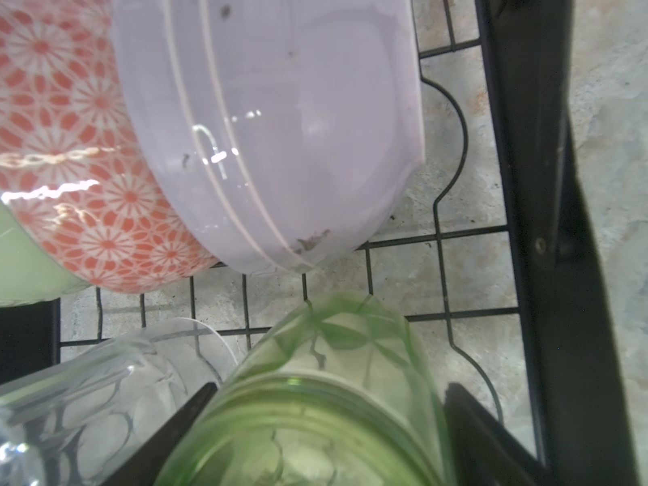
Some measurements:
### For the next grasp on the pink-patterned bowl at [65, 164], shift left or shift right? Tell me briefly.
left

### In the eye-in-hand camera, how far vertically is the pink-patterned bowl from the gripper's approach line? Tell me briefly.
Around 2.8 in up, I think.

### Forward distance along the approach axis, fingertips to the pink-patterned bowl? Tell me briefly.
Something like 0.5 in.

